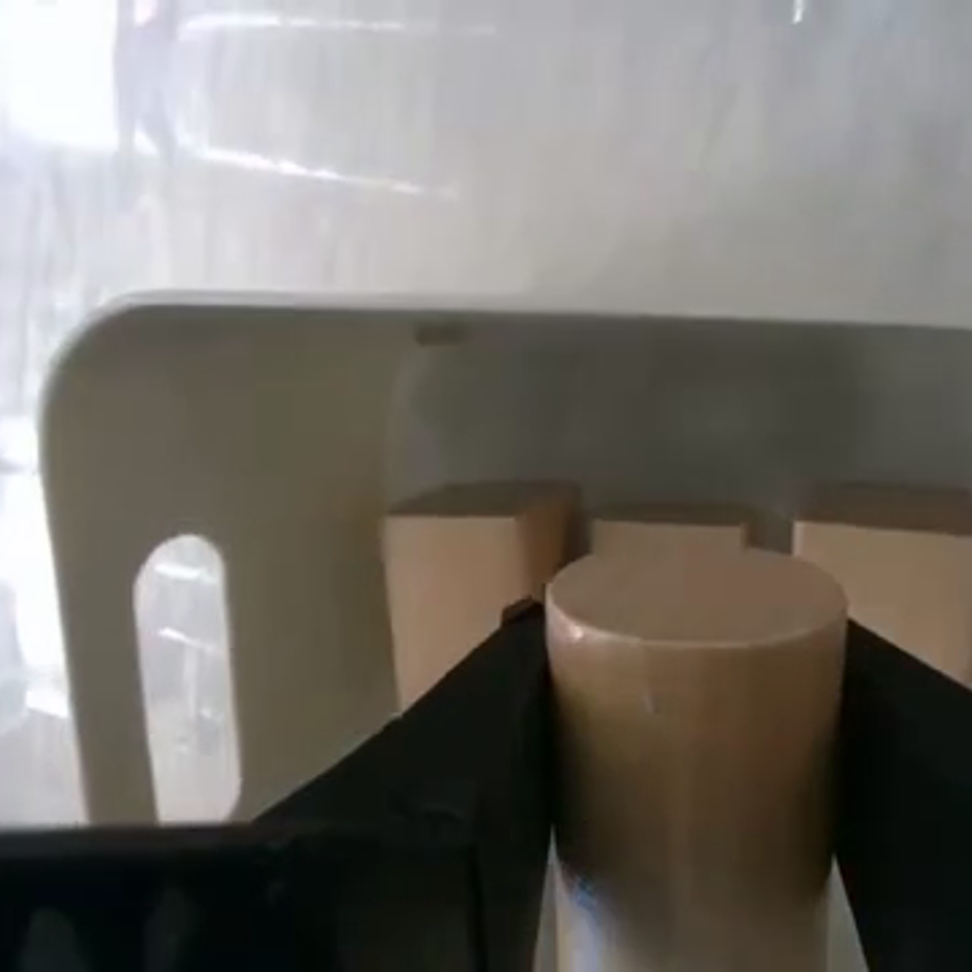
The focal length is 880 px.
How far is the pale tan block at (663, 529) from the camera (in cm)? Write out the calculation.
True size ≈ 3.3 cm
Endpoints: (589, 529), (751, 529)
Size in the image = 751 - 589 = 162 px
Depth = focal length × true size / size in the image = 880 × 3.3 / 162 = 17.9 cm
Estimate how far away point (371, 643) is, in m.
0.19
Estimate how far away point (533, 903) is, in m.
0.08
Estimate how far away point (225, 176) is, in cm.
19.9
